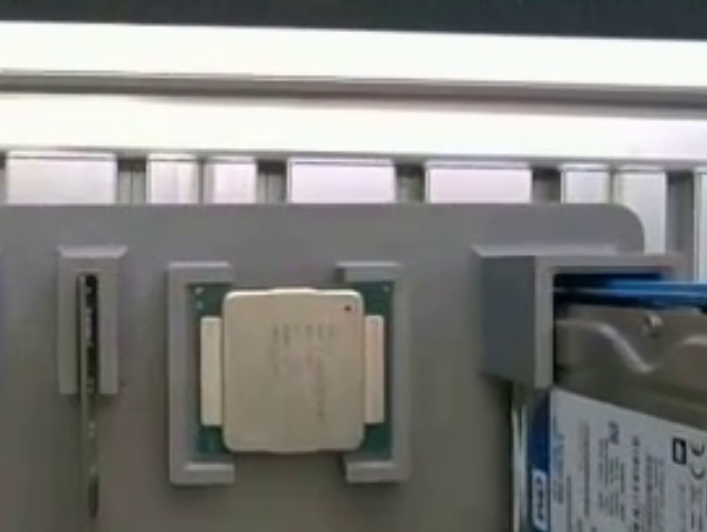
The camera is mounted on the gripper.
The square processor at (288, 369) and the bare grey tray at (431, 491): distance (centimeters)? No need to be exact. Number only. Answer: 6
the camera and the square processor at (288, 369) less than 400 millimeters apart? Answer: yes
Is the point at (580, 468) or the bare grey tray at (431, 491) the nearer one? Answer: point at (580, 468)
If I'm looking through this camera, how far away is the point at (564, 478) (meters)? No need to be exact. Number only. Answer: 0.26
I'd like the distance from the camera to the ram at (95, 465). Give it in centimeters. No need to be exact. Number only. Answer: 27
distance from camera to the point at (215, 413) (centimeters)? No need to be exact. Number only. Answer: 27
